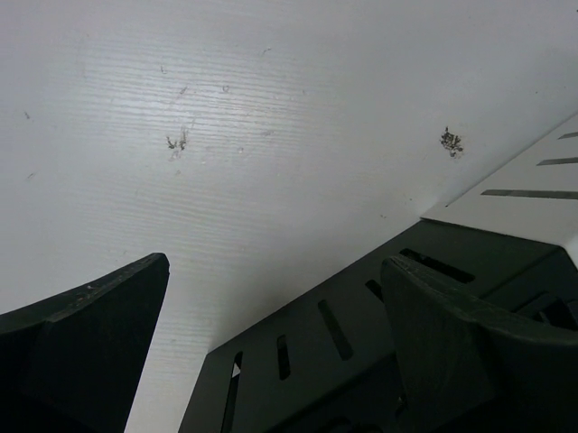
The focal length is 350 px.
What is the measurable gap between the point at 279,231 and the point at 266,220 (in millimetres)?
12

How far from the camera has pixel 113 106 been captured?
0.796 ft

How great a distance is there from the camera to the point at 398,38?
0.25 metres

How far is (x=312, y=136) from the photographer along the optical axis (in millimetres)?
252

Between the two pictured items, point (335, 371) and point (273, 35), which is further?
point (273, 35)

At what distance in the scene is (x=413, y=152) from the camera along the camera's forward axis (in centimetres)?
25.6

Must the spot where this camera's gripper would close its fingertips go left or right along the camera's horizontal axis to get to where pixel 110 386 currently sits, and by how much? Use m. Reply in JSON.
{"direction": "left", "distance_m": 0.046}

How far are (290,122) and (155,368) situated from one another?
206mm

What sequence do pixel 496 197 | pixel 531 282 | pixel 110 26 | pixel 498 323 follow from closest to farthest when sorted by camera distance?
pixel 498 323 < pixel 531 282 < pixel 496 197 < pixel 110 26

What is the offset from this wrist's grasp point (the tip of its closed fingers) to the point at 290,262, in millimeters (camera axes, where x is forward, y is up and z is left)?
(109, -12, -9)

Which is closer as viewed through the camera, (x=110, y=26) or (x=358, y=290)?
(x=358, y=290)

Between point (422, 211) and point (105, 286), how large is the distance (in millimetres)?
221

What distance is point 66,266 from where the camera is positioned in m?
0.25

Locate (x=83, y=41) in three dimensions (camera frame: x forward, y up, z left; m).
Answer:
(0.238, 0.123, 0.137)

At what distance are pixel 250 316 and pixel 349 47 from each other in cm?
20.6

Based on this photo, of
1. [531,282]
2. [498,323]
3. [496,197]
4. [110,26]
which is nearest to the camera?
[498,323]

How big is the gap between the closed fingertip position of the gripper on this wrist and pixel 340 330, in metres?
0.06

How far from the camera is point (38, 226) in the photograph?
247 millimetres

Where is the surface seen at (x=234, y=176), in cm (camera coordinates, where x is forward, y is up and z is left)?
(25.1, 3.2, 3.6)

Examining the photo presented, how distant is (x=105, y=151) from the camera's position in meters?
0.24

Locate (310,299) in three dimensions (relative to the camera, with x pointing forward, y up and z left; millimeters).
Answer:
(243, -54, -17)

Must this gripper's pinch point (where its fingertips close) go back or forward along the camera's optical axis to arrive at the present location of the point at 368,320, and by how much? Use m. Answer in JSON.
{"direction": "forward", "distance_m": 0.022}

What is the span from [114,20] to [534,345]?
28.6 cm

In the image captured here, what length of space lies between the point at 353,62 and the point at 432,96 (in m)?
0.06

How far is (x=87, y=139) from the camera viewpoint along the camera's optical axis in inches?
9.59

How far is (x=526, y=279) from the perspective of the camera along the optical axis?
13.4 centimetres
